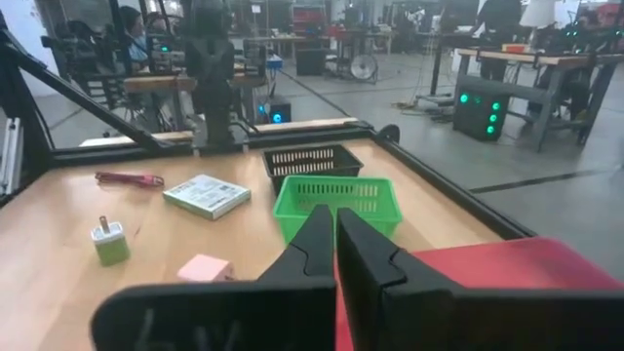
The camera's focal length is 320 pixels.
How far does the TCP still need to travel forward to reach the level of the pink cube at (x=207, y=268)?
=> about 7.2in
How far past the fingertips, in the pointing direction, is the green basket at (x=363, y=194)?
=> about 13.0in
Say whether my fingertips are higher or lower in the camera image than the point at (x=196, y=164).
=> lower
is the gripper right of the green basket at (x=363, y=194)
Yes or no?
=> no
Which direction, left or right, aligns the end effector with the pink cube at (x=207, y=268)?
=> left
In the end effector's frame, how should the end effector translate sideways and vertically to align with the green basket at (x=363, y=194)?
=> right 2.6in / down 5.3in
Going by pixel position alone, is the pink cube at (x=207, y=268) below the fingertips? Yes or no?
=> yes
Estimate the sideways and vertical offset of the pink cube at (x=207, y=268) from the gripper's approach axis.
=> left 4.8in / down 6.2in
